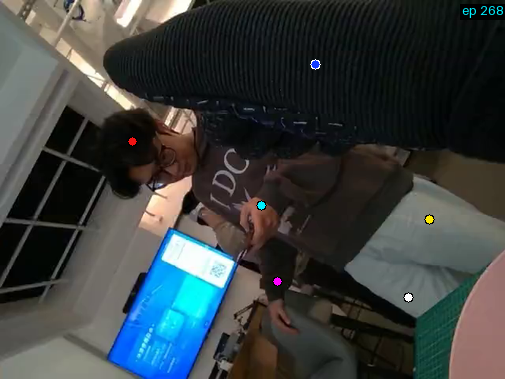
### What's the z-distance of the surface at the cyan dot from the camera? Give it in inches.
24.7

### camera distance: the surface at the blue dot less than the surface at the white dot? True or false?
True

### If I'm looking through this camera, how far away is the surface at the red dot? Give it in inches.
25.7

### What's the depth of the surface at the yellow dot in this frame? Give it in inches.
26.8

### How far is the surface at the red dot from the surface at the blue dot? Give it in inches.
25.1

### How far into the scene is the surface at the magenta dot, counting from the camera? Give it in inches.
36.1

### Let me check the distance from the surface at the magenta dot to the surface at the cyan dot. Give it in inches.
14.8

